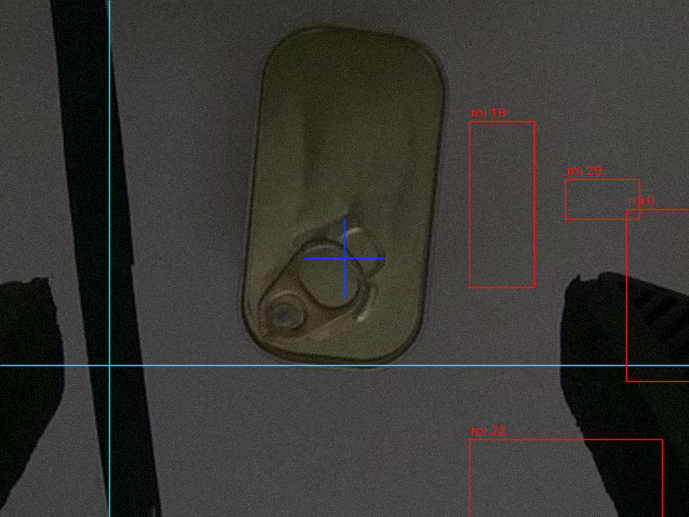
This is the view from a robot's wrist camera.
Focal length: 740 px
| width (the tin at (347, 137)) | 5.5 cm |
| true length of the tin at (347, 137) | 10.0 cm |
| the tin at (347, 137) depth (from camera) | 21.8 cm |
